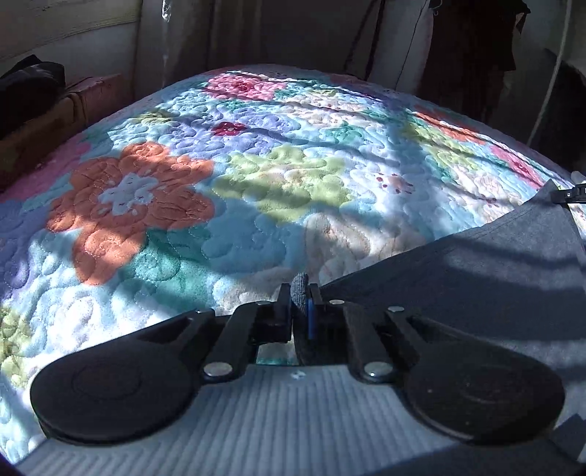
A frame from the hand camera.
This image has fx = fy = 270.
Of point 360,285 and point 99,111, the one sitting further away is point 99,111.
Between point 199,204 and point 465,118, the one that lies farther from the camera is point 465,118.
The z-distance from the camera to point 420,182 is 28.4cm.
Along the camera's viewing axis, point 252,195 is 22.6cm out.
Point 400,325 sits 7.8cm from the camera.
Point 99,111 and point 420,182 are 49.6cm apart.
